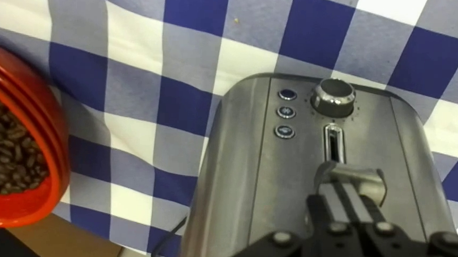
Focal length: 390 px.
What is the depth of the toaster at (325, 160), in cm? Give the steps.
True span ≈ 14.9 cm
Edges: (196, 187), (425, 140)
Span in the image = √((425 − 196)² + (187 − 140)²) = 234 px
Distance = focal length × true span / span in the image = 390 × 14.9 / 234 = 24.8 cm
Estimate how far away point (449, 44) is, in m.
0.27
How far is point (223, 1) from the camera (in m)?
0.26
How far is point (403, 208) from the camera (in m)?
0.20
